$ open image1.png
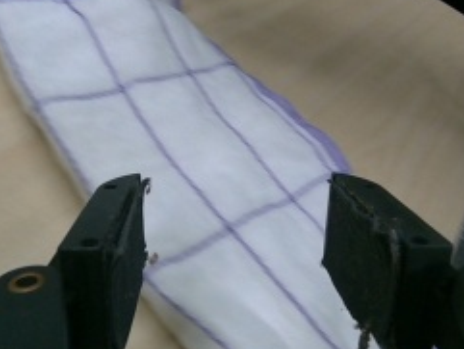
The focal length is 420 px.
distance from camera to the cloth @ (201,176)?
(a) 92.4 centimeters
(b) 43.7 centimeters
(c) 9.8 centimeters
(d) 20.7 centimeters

(d)

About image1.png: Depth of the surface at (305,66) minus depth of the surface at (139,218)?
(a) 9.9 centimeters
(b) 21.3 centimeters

(b)

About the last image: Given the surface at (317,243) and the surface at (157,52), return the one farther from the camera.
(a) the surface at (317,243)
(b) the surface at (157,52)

(b)

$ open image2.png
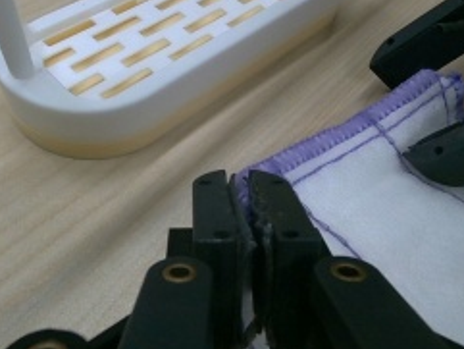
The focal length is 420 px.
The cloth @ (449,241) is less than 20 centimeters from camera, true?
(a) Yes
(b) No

(a)

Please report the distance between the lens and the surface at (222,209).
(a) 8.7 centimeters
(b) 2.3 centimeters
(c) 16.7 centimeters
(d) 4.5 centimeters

(a)

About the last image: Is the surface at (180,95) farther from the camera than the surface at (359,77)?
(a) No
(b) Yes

(a)

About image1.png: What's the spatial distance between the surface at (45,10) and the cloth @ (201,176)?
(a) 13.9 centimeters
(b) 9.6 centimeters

(a)

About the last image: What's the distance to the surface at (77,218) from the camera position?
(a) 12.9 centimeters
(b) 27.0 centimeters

(a)

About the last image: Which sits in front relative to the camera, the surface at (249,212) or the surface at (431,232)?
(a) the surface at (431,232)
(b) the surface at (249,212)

(b)

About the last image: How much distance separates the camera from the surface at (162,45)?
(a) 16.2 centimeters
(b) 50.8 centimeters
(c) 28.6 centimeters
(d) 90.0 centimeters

(a)

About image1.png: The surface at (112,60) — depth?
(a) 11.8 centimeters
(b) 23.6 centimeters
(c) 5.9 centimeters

(b)

